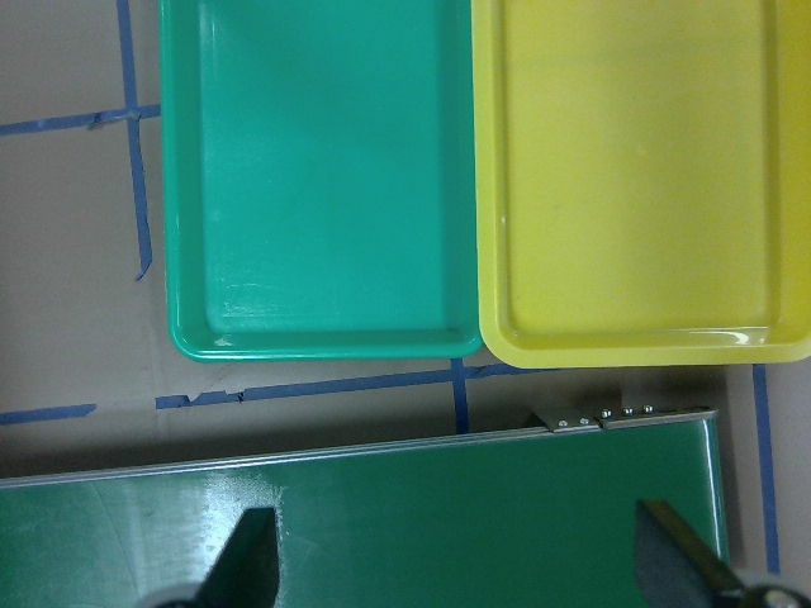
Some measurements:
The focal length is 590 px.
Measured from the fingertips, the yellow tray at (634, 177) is thirty-eight centimetres away.
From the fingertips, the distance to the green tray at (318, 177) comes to thirty-six centimetres.
